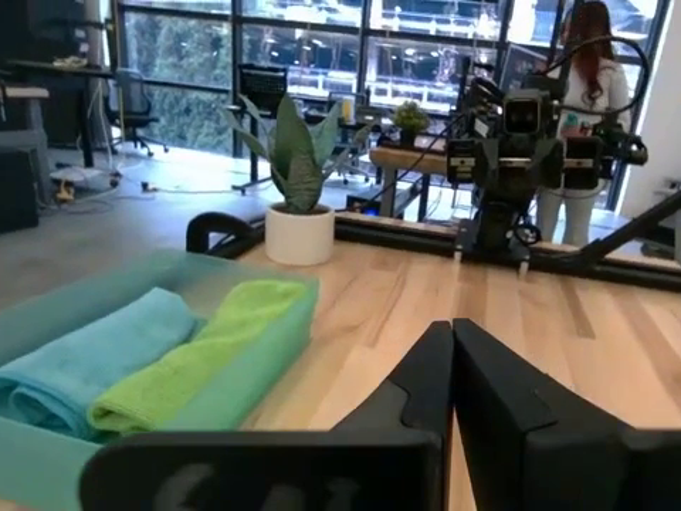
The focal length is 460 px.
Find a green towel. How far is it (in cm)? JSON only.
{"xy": [144, 399], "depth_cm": 29.6}
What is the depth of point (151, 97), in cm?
436.9
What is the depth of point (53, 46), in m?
3.575
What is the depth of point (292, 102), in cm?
55.2
